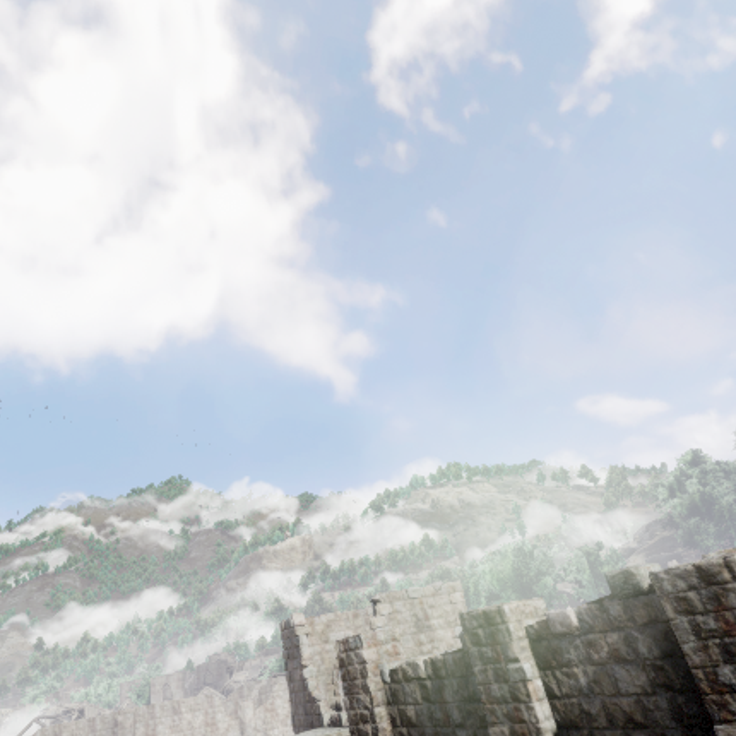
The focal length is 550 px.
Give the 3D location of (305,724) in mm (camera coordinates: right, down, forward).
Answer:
(-2561, 14605, 21422)

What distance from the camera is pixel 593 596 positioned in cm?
6338

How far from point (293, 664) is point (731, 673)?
1947cm

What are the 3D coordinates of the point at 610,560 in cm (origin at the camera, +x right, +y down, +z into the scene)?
(2777, 2298, 6358)

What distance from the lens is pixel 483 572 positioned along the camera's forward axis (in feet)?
191

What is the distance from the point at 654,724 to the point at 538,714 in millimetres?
1941

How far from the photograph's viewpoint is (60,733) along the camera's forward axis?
4355 cm

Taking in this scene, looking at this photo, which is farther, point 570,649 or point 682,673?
point 570,649

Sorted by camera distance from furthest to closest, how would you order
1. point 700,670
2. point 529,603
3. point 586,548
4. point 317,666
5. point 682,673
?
point 586,548 > point 317,666 > point 529,603 > point 682,673 > point 700,670

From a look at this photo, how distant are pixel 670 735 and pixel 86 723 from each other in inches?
2031

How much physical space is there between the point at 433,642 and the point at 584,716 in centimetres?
1267

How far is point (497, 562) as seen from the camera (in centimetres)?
5972

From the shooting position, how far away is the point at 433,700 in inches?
478

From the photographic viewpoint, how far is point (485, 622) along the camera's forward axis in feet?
35.5

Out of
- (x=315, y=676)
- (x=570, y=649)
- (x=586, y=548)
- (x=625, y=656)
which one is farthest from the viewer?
(x=586, y=548)

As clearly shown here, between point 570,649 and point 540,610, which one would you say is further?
point 540,610

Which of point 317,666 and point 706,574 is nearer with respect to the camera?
point 706,574

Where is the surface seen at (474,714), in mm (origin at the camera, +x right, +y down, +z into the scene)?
(2188, 7310, 11179)

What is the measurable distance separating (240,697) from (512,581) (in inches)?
1206

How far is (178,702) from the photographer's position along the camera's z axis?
4449cm

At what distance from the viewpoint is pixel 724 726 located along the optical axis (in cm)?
747

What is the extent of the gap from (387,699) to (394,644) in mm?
1339

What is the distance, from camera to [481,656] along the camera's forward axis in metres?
10.8
